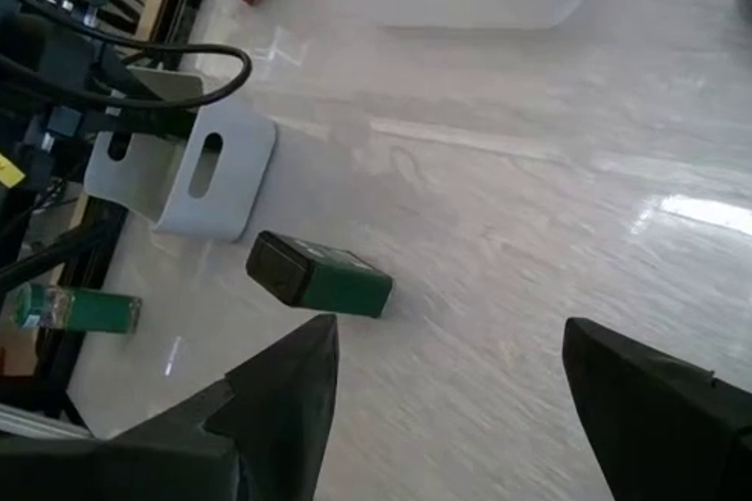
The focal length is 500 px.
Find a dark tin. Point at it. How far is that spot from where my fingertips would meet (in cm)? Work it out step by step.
Where the fingertips would meet: pixel (454, 336), depth ~ 10.9 cm
Dark tin: pixel (319, 274), depth ~ 28.9 cm
Forward = object depth - fingertip depth = 28.9 - 10.9 = 18.0 cm
Right of the fingertips ~ -6.2 cm
Down from the fingertips ~ -0.6 cm
Distance = sqrt(forward**2 + right**2 + down**2) = sqrt(18.0**2 + (-6.2)**2 + (-0.6)**2) = 19.0 cm
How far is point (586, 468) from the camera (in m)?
0.25
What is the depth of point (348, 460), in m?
0.34
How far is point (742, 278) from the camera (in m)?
0.23
